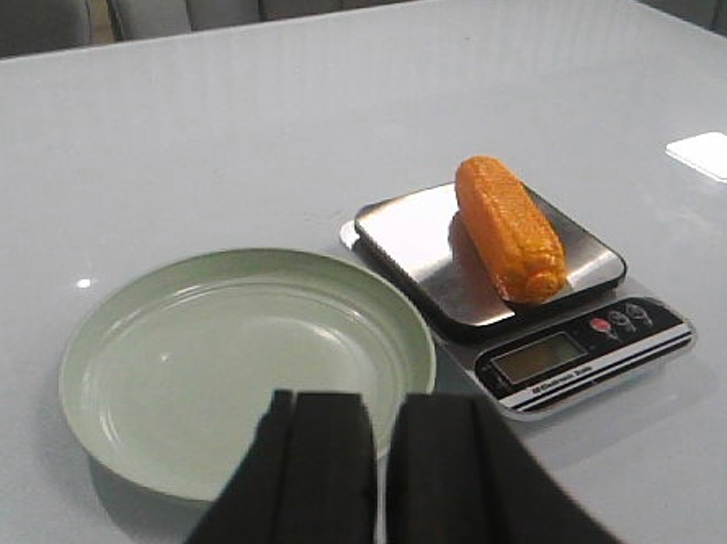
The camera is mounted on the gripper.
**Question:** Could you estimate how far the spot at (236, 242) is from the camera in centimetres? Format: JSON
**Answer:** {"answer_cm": 57.1}

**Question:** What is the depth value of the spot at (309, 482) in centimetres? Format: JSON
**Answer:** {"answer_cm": 9.1}

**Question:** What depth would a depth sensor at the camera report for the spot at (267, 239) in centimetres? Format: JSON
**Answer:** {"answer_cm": 57.6}

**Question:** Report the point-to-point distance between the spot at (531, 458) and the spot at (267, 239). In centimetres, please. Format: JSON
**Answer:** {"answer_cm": 49.2}

